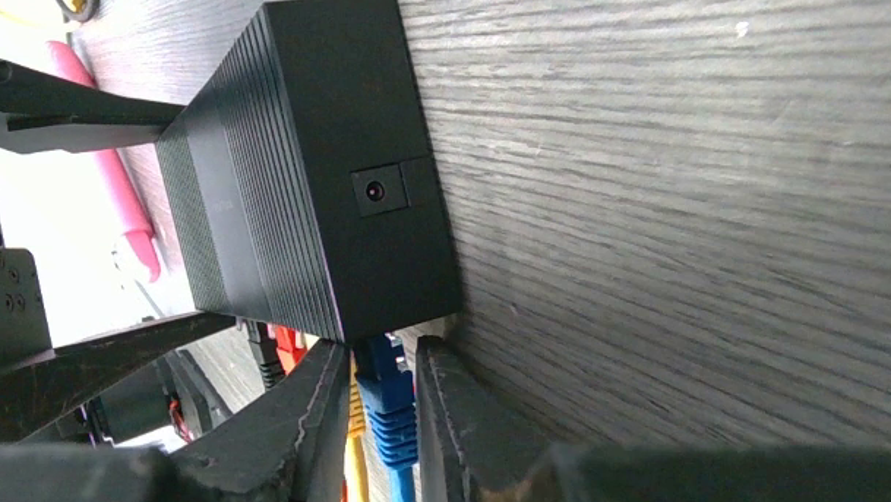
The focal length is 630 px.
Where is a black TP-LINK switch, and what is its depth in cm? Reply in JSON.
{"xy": [294, 148], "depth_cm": 12.1}
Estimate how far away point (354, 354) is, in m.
0.134
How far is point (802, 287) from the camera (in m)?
0.073
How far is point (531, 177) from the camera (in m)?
0.107
